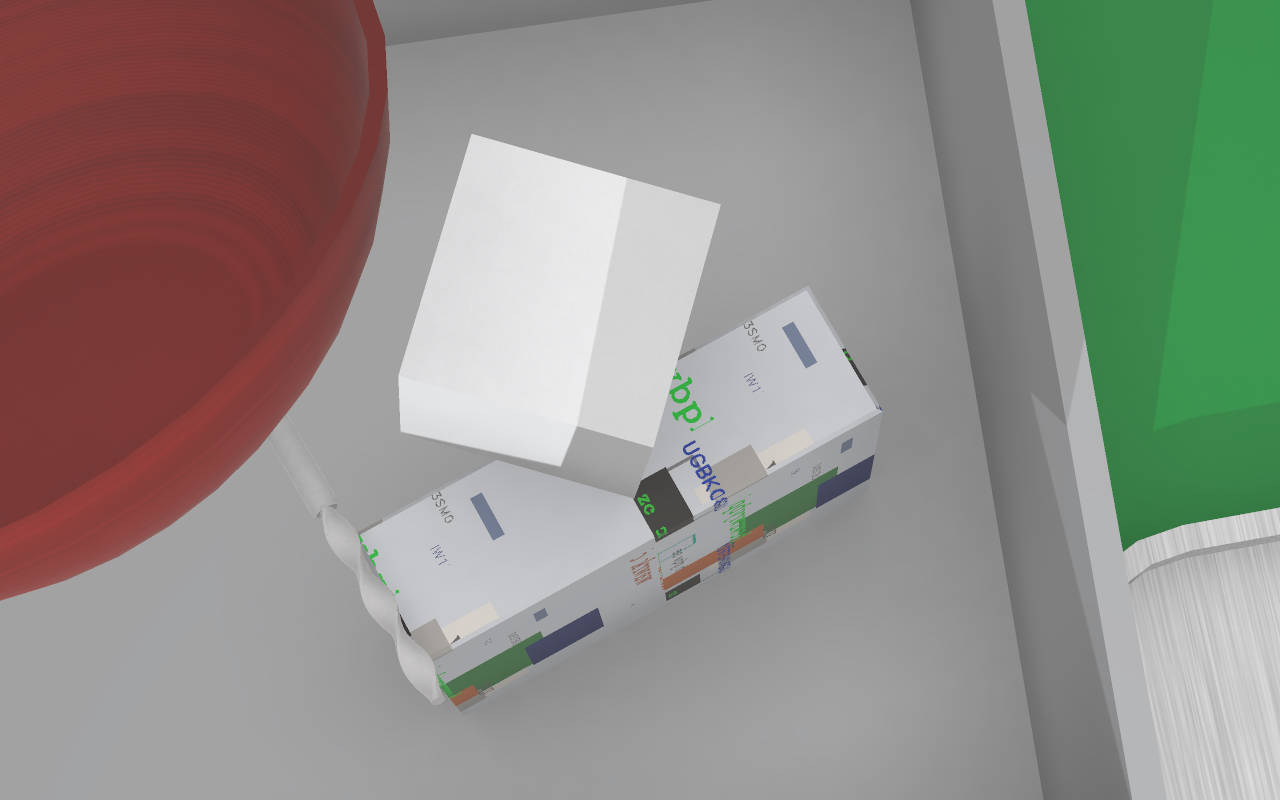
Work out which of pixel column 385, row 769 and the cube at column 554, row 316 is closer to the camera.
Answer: The cube at column 554, row 316
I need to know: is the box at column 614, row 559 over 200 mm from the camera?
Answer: Yes
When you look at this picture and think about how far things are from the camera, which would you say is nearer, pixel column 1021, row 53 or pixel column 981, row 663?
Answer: Pixel column 1021, row 53
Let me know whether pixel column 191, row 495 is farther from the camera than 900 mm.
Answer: No
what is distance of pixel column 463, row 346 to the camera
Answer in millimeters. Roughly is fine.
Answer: ~449 mm
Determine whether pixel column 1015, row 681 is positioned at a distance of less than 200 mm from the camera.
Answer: No
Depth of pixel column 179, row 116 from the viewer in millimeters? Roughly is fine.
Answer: ~487 mm
